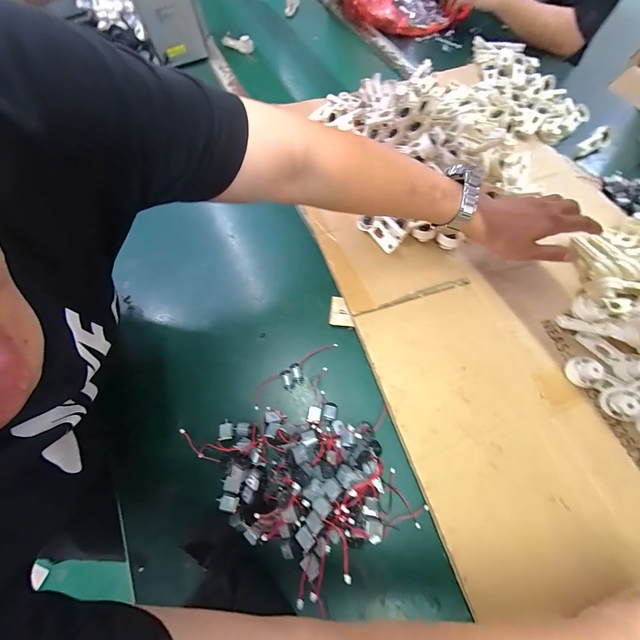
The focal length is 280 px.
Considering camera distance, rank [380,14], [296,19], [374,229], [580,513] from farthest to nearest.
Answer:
1. [296,19]
2. [380,14]
3. [374,229]
4. [580,513]

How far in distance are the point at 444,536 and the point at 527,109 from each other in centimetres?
84.6

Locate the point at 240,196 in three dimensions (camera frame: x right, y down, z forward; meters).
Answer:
(-0.086, -0.132, 0.301)

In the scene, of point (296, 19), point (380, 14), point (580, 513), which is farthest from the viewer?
point (296, 19)

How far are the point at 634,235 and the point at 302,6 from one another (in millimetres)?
1145

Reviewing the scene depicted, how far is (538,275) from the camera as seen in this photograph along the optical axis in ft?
1.45

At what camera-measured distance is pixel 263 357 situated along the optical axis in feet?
1.40

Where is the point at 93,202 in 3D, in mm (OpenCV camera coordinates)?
(-192, -100, 238)

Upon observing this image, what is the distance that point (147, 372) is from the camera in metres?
0.43

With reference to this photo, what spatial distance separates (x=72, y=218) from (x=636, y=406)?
636mm

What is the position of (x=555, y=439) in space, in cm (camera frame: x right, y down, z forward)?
(29.9, 15.2, 35.7)

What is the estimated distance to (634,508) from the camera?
325 millimetres

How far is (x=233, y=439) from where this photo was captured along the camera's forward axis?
0.37 m

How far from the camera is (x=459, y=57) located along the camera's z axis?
80.6cm

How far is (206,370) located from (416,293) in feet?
1.13

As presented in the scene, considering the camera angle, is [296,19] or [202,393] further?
[296,19]

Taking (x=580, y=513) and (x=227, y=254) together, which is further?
(x=227, y=254)

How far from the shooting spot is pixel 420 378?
378 millimetres

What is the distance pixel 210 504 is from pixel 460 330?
411mm

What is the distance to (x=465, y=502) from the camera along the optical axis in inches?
13.04

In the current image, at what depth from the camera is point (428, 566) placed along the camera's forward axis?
0.33m

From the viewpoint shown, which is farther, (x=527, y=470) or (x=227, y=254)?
(x=227, y=254)

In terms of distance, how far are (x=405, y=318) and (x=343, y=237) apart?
0.18m
